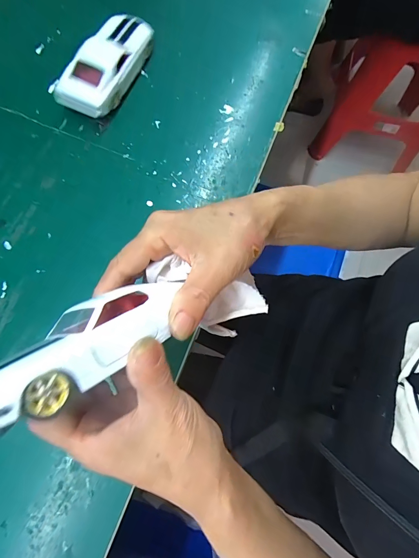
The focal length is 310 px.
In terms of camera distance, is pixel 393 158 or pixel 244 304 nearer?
pixel 244 304

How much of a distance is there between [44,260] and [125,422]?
0.201 m

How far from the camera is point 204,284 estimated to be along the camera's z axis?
0.171 meters

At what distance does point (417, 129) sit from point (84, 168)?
45.33 inches

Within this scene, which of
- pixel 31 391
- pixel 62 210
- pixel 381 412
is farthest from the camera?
pixel 62 210

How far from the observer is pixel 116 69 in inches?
12.75

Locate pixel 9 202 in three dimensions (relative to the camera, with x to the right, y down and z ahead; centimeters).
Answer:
(-20.0, -7.7, 31.0)

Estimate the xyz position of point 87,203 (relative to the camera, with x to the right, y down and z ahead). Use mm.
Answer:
(-124, -76, 315)

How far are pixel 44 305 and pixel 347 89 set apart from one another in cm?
117.4

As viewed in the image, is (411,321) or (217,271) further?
(411,321)

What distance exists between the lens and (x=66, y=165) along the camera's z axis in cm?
32.5

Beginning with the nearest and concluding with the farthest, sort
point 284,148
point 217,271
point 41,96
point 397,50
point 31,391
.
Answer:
point 31,391, point 217,271, point 41,96, point 397,50, point 284,148

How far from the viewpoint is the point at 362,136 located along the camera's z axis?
112.2 centimetres

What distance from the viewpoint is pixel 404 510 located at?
16.7 centimetres

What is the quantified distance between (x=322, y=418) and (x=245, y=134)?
0.304m

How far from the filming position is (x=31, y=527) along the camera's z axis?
0.239m

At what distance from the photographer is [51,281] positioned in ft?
0.964

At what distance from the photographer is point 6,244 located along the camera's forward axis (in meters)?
0.298

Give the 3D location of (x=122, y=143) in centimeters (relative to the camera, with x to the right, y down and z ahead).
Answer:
(-9.4, -14.7, 33.5)

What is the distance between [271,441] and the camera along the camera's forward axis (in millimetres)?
368

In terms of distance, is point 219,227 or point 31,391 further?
point 219,227

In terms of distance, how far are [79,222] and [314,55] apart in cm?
113.7

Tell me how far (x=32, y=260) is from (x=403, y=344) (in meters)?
0.319
